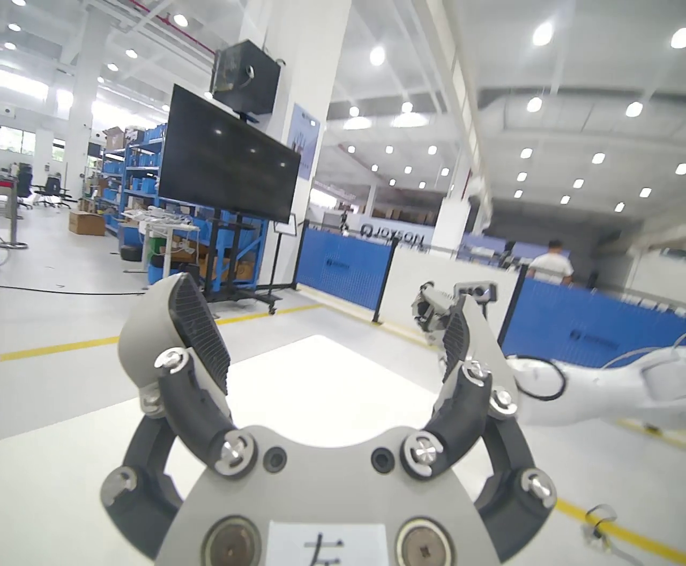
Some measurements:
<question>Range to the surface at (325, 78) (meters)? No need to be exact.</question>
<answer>Estimated at 3.55 m.</answer>
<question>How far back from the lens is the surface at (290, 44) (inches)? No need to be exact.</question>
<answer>Estimated at 121 in.</answer>
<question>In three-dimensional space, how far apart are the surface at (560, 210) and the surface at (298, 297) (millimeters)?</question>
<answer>My estimate is 8470 mm.</answer>
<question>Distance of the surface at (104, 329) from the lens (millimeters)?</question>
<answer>Roughly 1858 mm from the viewpoint.</answer>
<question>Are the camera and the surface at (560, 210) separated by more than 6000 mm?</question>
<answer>yep</answer>
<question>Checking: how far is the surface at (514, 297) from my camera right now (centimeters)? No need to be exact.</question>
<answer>It's roughly 270 cm from the lens.</answer>
